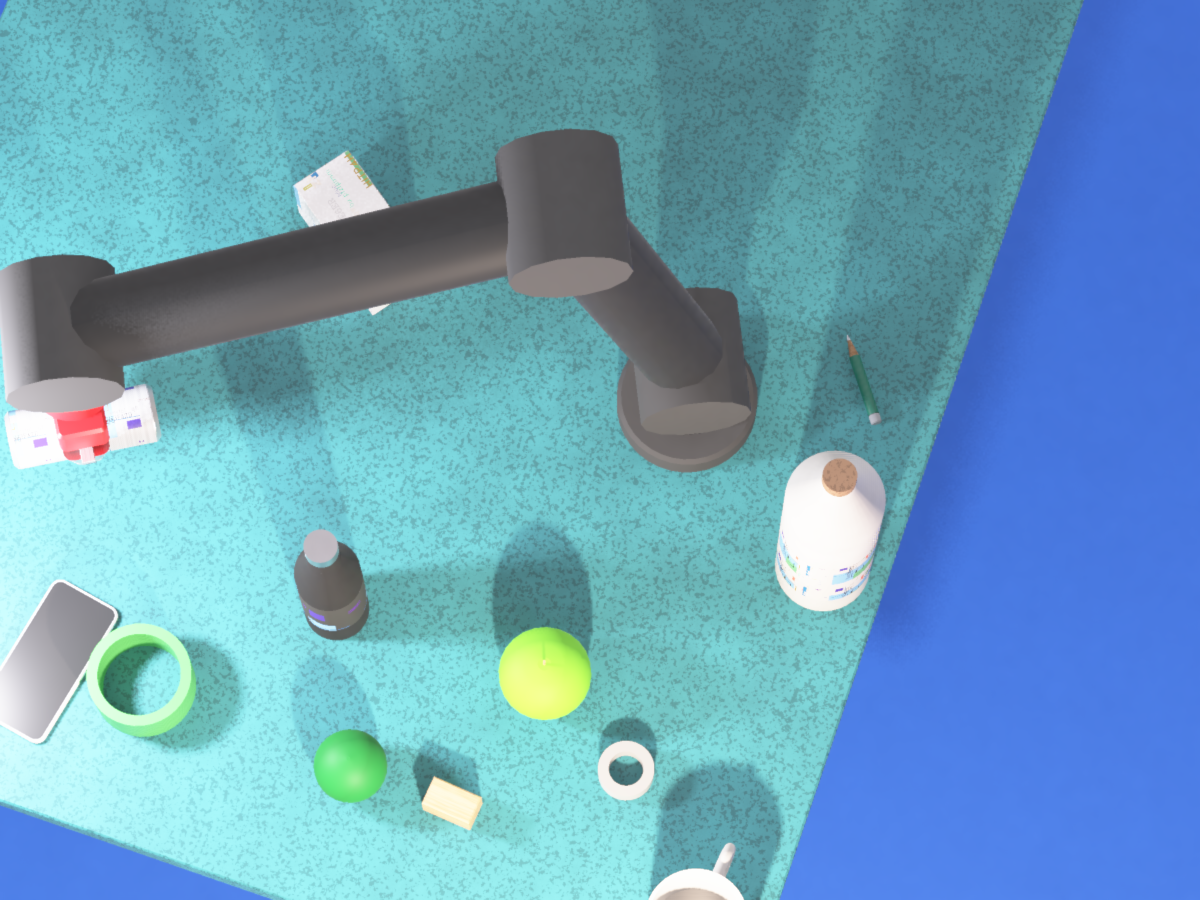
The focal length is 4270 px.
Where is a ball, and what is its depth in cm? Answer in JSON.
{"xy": [350, 766], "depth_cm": 383.5}
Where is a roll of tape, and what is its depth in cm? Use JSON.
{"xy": [119, 646], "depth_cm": 390.8}
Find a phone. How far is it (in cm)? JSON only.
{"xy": [51, 659], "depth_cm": 392.2}
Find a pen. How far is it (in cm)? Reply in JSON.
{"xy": [863, 384], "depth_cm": 398.9}
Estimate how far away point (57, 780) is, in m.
3.900
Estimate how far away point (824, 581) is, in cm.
383.4
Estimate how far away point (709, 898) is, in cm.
386.4
